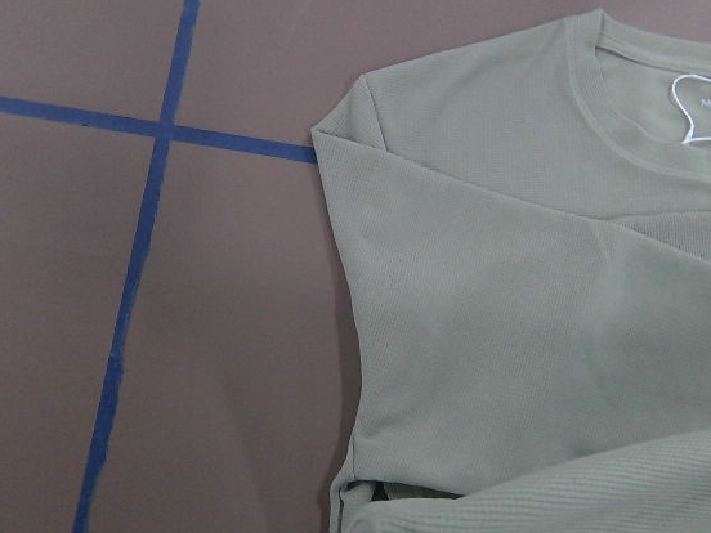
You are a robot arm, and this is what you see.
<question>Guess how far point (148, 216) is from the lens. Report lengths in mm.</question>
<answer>Roughly 352 mm from the viewpoint.</answer>
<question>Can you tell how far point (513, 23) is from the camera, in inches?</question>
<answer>15.7 in or so.</answer>
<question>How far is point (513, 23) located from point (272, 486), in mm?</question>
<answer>My estimate is 327 mm.</answer>
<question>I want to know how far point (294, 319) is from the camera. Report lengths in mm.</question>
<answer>It's 350 mm away.</answer>
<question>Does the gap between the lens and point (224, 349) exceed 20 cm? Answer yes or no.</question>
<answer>yes</answer>
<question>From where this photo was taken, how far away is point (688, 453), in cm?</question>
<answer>Maybe 25.7 cm.</answer>
